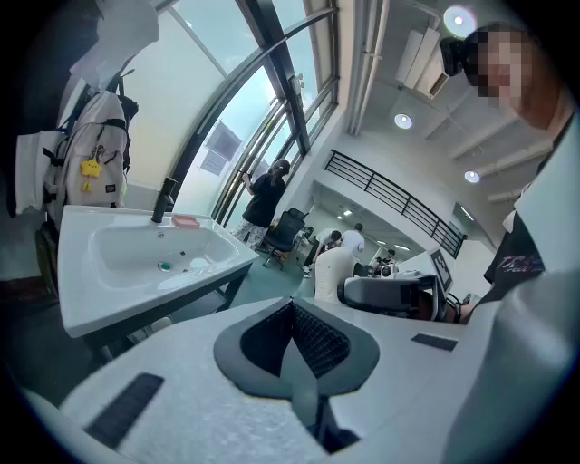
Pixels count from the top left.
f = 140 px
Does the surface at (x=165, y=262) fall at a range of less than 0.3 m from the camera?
no

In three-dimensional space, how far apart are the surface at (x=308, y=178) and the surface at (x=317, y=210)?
~1.68 m

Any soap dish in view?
yes

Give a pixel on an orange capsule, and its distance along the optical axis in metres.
I don't see any orange capsule in this image.

